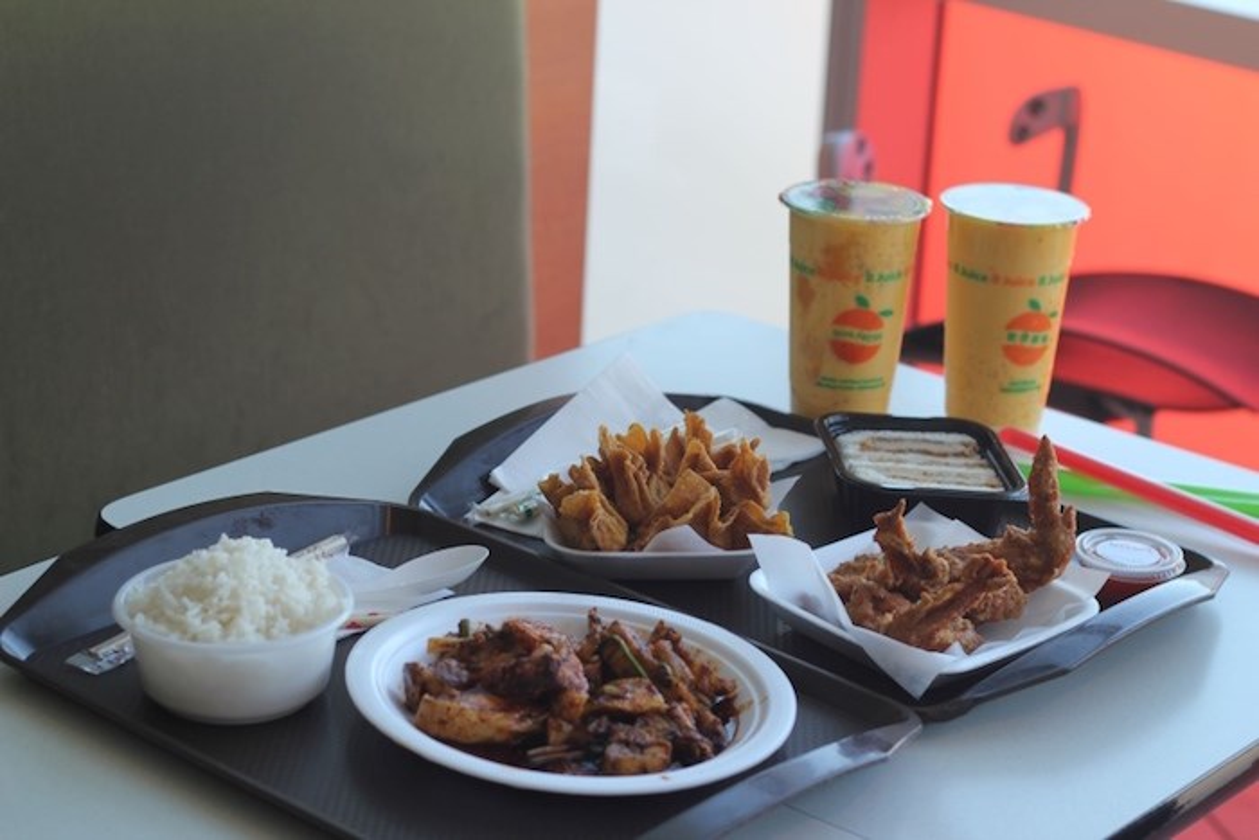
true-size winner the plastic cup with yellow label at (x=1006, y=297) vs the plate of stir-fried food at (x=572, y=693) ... the plate of stir-fried food
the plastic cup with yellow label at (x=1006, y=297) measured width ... 0.08 meters
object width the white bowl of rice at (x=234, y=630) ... 0.11 meters
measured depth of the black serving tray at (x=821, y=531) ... 1.65 meters
